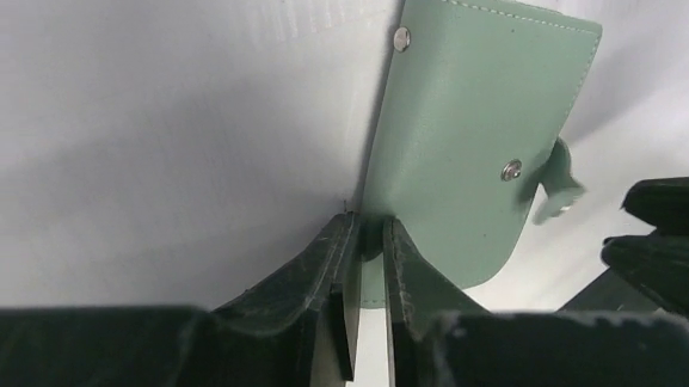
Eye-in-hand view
the grey-green bifold card holder at (490, 71) sideways correction = Right 1.3 inches.
TCP advance needed to reach the grey-green bifold card holder at (490, 71) = 1.1 inches.
